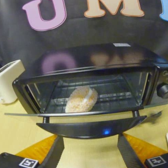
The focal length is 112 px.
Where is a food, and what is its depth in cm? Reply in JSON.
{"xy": [81, 99], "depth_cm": 21.9}
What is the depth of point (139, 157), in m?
0.077
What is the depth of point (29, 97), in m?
0.205
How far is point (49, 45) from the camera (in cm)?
58.7
